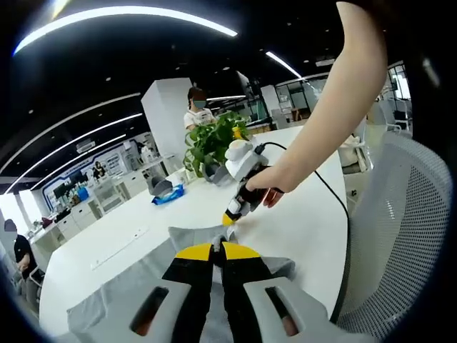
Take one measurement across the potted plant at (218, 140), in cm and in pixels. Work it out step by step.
Real size ≈ 38.3 cm
Edges: (183, 161), (245, 125)
Apparent size = √((245 − 183)² + (161 − 125)²) = 72 px
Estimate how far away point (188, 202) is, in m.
0.60
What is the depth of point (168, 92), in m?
3.10
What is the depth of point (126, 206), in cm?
81.7
